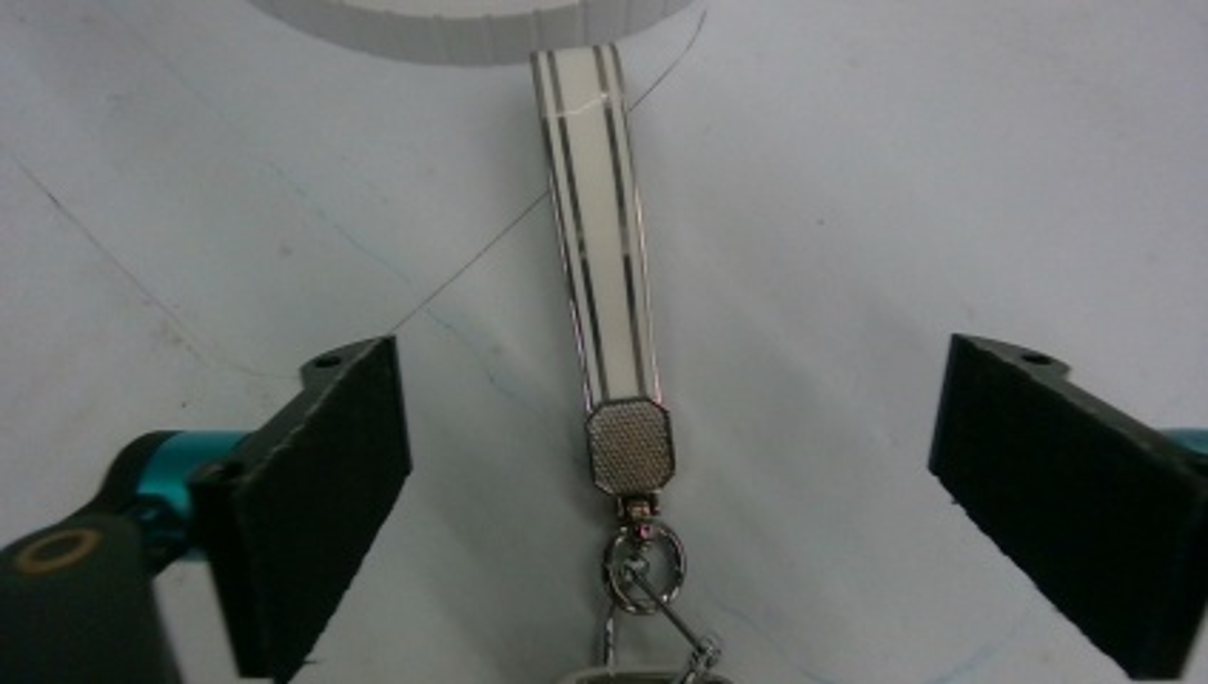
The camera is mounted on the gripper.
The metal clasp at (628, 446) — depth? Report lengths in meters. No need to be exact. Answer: 0.12 m
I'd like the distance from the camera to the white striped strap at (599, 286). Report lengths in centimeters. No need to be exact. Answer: 12 cm
